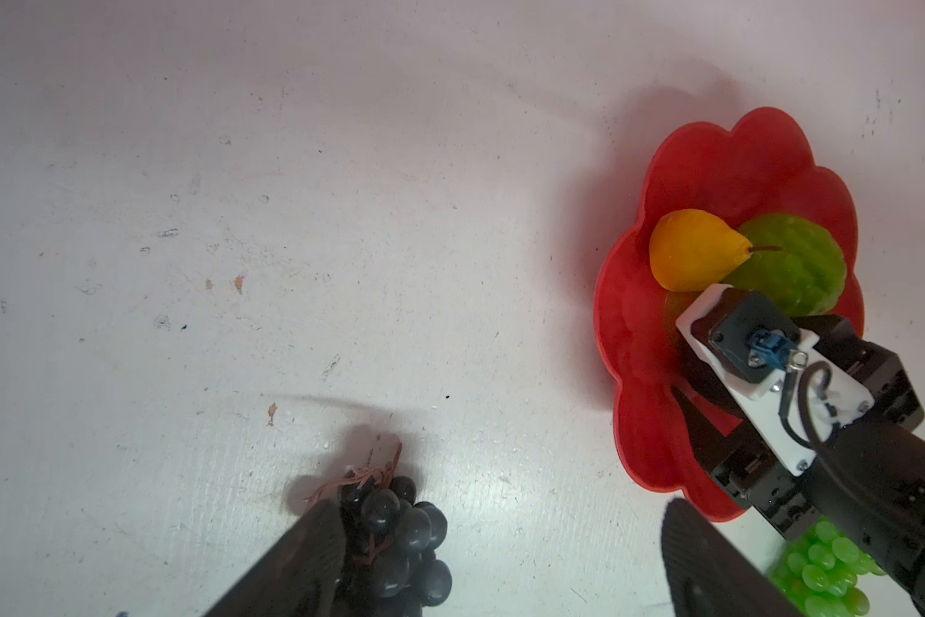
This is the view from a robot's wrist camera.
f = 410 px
From the gripper, is the fruit bowl @ (740, 172) toward the left or right edge of the image? Answer: right
is the robot's hand on the left or right of the small yellow fruit @ (696, 246) in this shot? Answer: left
Should the gripper move down or up in the image to stay away from the fruit bowl @ (740, 172)? Answer: down
Would a 150 millimeters forward shift leave the gripper's fingertips beyond the fruit bowl @ (740, 172)? Answer: No
